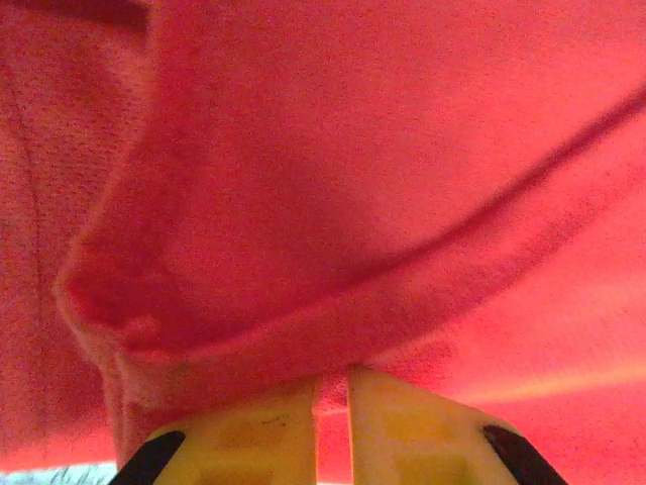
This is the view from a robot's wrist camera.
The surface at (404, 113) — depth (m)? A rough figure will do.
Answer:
0.08 m.
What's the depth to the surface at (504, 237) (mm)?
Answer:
89 mm.
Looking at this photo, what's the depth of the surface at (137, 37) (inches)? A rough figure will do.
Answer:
3 in.
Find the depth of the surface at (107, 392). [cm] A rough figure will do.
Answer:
9 cm.
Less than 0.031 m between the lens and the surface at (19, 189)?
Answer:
No.
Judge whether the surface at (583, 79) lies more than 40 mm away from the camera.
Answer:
Yes.
